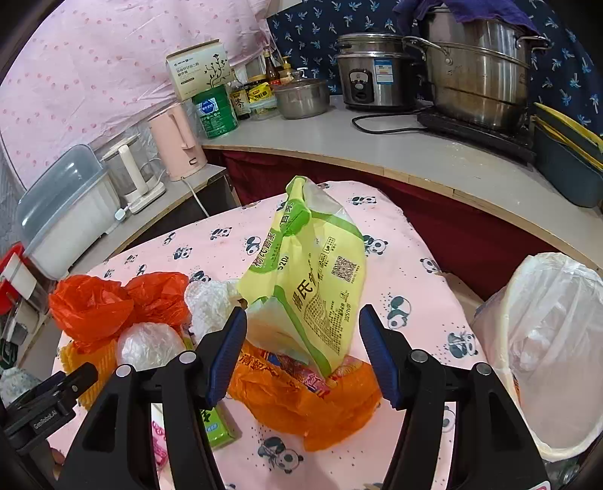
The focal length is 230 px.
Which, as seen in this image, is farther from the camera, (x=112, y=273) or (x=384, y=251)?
(x=112, y=273)

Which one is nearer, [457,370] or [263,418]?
[457,370]

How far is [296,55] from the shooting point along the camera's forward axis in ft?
2.73

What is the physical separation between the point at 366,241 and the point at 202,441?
25.3 cm

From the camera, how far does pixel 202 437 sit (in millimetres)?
45

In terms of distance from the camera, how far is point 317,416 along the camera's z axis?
0.434ft

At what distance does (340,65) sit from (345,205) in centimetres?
53.3

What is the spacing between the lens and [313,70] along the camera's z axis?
2.846 feet

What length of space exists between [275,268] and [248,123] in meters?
0.81

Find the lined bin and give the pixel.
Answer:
[547, 339]

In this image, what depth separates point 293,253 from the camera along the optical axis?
0.498 feet

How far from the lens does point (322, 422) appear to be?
128 mm

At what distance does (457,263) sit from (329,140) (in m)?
0.39

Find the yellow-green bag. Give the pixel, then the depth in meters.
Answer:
(313, 271), 0.173 meters

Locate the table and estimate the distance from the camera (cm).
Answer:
[415, 234], 26.7 cm

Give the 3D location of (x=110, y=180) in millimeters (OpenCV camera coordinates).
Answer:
(-600, -228, 516)

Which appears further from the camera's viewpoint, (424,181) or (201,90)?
(201,90)

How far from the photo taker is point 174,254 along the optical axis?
342 millimetres

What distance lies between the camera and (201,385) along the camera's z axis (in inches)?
2.53

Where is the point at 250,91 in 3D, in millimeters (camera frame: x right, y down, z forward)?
(-223, -683, 793)
